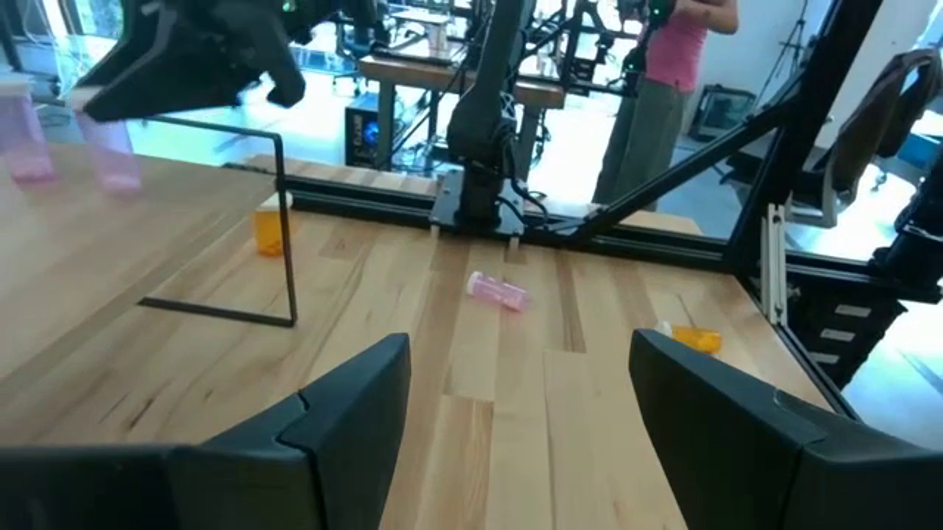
(1) How far apart are the fingertips and the pink bottle located at 489,289 (cm)?
Solution: About 41.8 cm
